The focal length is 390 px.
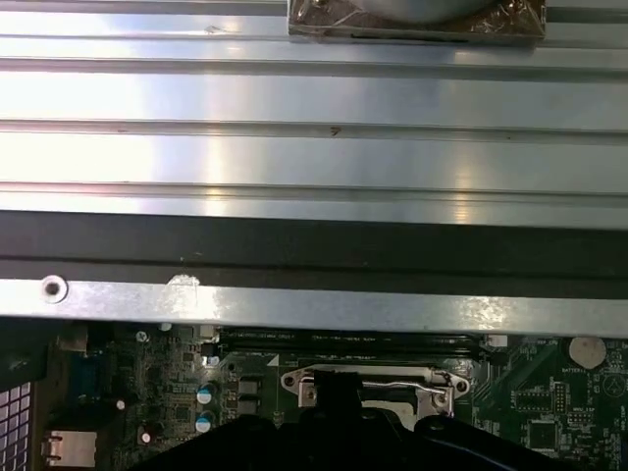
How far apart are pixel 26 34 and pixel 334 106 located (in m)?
0.20

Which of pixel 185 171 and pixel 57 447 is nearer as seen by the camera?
pixel 57 447

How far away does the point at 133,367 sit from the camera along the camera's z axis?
0.711 feet

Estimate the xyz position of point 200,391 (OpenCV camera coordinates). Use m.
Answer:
(-0.061, 0.081, 0.207)

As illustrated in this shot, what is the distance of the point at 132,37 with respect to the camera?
0.25 meters

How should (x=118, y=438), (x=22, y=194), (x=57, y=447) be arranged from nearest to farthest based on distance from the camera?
(x=57, y=447), (x=118, y=438), (x=22, y=194)

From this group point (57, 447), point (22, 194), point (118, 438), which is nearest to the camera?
point (57, 447)

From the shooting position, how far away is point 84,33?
24.8 cm

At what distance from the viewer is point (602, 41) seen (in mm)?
249

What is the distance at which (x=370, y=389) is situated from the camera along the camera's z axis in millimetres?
210

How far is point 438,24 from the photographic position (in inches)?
9.64

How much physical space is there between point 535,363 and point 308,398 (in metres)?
0.13

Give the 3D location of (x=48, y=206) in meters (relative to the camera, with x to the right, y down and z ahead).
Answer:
(-0.168, -0.021, 0.243)

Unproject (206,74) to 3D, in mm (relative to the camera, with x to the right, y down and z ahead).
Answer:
(-69, -107, 248)

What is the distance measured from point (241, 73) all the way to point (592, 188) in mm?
236

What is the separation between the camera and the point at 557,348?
0.21 metres

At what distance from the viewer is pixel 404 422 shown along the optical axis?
0.20 m

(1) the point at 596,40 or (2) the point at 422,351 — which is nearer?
(2) the point at 422,351

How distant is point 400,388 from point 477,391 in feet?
0.14

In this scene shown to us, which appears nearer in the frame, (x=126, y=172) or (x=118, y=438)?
(x=118, y=438)

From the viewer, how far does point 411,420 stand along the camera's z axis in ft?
0.67

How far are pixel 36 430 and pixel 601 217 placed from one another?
337 millimetres

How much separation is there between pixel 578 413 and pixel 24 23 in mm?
411
